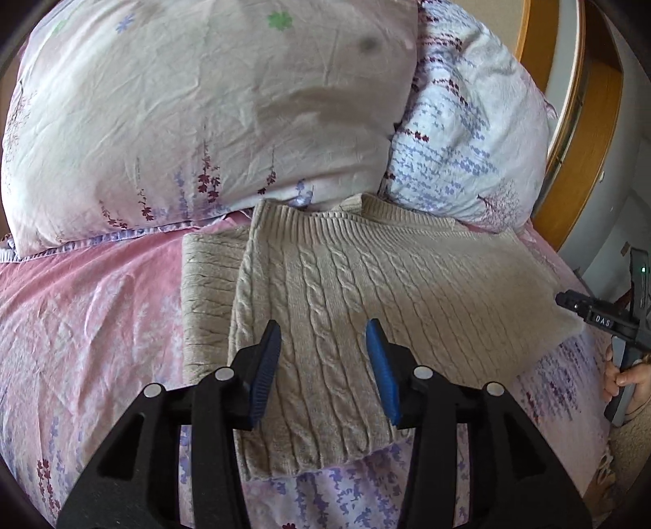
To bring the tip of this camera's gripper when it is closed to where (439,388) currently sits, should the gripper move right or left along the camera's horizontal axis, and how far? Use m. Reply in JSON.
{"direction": "right", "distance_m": 0.038}

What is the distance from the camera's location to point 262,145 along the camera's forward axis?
18.6 cm

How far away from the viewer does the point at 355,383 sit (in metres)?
0.127

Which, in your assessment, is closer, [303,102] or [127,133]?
[127,133]

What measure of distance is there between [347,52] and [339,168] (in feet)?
0.391

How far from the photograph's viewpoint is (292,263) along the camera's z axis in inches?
7.35

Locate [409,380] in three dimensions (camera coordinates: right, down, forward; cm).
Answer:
(2.9, 3.9, 7.6)

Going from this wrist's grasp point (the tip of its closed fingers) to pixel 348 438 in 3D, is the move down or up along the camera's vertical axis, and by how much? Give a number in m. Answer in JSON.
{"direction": "down", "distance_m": 0.051}

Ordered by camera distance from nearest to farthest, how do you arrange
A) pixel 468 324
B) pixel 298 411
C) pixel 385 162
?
pixel 298 411 < pixel 468 324 < pixel 385 162

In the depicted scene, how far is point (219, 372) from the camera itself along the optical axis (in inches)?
2.99

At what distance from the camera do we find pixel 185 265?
6.63 inches

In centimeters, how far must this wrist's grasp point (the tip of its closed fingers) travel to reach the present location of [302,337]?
2.0

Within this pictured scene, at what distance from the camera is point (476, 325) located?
176 millimetres

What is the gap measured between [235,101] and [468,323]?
0.828 ft

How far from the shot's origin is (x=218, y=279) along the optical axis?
0.164 meters

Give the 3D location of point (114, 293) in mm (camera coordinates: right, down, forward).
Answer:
(-174, 23, 153)

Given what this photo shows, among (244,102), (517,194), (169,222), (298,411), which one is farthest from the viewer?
(517,194)

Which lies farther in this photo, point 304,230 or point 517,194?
point 517,194

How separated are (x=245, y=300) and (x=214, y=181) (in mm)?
111

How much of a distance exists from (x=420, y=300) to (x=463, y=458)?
126 millimetres

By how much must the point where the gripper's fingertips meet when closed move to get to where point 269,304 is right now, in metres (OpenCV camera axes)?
(-0.034, -0.010, 0.023)

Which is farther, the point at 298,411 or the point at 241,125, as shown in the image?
the point at 241,125

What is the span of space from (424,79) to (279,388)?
0.363m

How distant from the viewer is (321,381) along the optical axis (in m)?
0.126

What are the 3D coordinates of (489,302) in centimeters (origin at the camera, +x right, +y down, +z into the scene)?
(15.9, 3.6, 20.0)

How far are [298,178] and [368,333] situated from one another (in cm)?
16.5

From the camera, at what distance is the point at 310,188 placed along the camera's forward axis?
0.242 m
